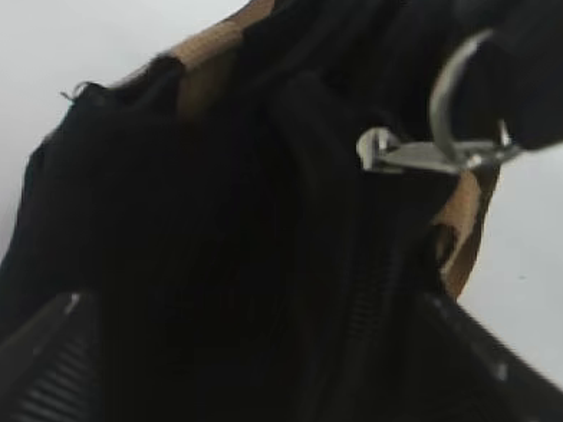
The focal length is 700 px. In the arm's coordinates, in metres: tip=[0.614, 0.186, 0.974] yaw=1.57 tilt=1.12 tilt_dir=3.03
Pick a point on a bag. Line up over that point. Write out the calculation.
Bag: at (210, 237)
Spot straight below the gripper: below the image
Gap right in the image ≈ -0.001 m
Gap up in the image ≈ 0.052 m
Image right, in the arm's axes = (cos(yaw), sin(yaw)) = (cos(1.57), sin(1.57)) = (0.001, 1.000)
Image up, in the arm's axes = (-sin(yaw), cos(yaw)) = (-1.000, 0.001)
Move = gap right * image right + gap up * image up = -0.001 * (0.001, 1.000) + 0.052 * (-1.000, 0.001) = (-0.052, -0.001) m
Goal = tip + move = (0.614, 0.186) + (-0.052, -0.001) = (0.562, 0.185) m
Length of the move = sqrt((-0.052)^2 + (-0.001)^2) = 0.052 m
Already lined up (within 0.02 m)? 0.052 >= 0.02, so no
